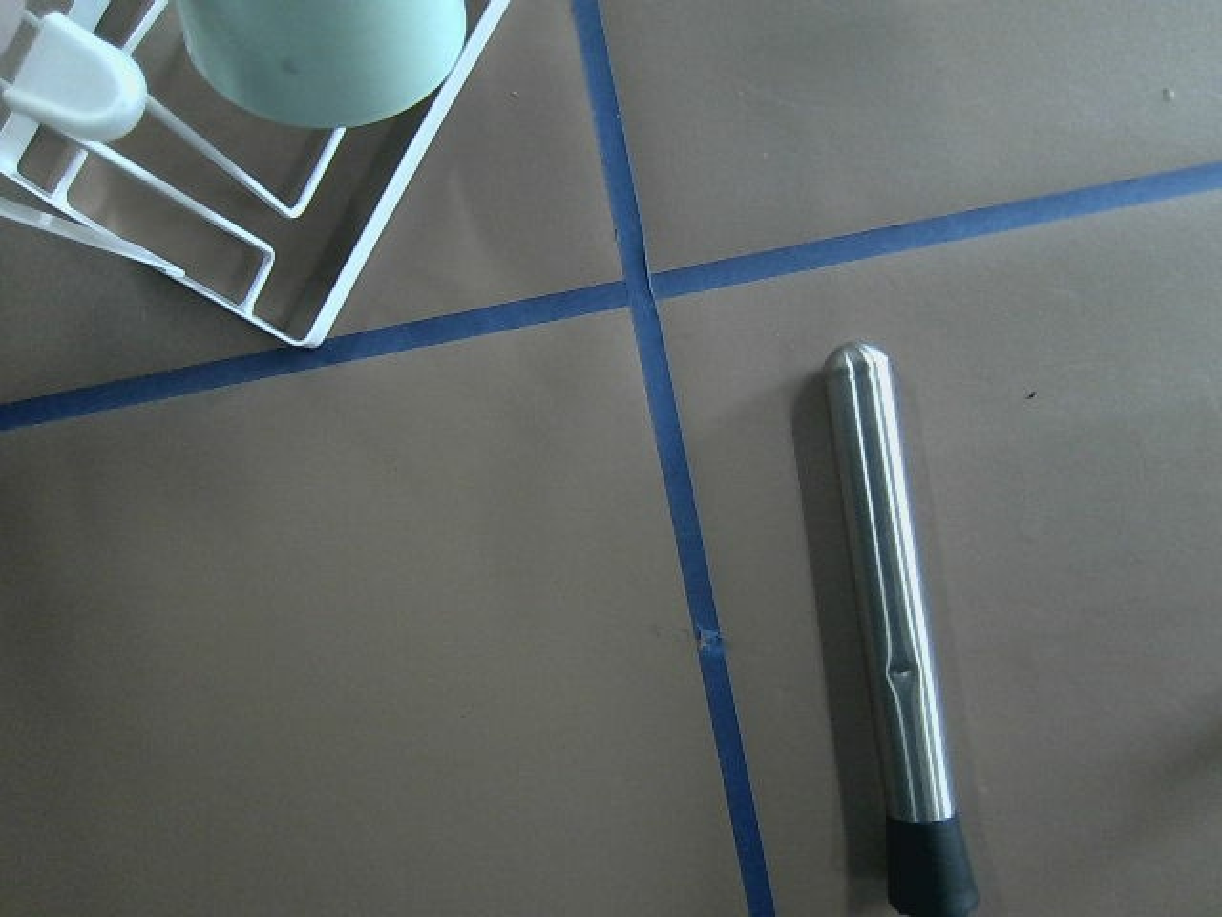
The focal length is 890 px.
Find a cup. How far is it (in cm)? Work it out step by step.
Location: (298, 62)
Edges: (195, 63), (453, 63)
Size in pixels = 453 - 195 = 258 px
Real size ≈ 6.7 cm
Distance from the camera = focal length × real size / size in pixels = 890 × 6.7 / 258 = 23.1 cm
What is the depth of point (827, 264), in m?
0.331
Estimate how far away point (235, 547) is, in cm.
33.5
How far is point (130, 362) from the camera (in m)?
0.331
